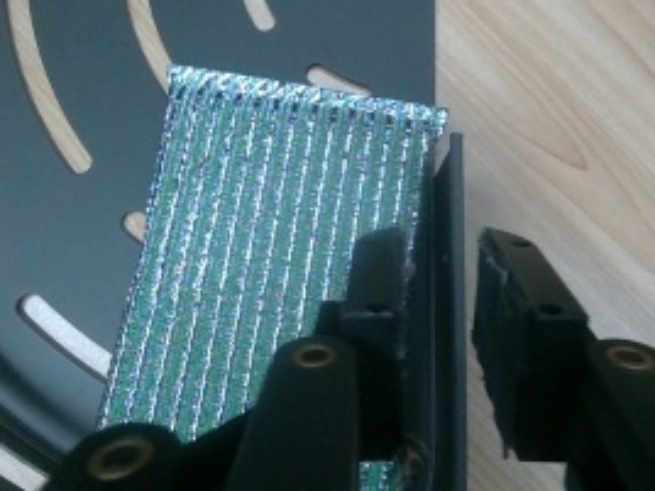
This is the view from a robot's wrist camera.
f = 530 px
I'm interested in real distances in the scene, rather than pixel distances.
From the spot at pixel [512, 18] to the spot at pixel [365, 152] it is 10.2 centimeters.
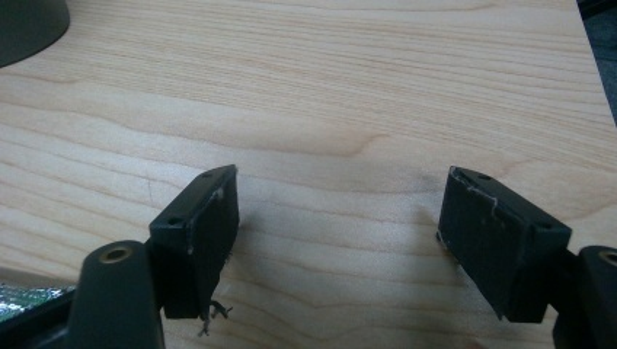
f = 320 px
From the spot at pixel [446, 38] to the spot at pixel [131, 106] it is 14.9 centimeters.
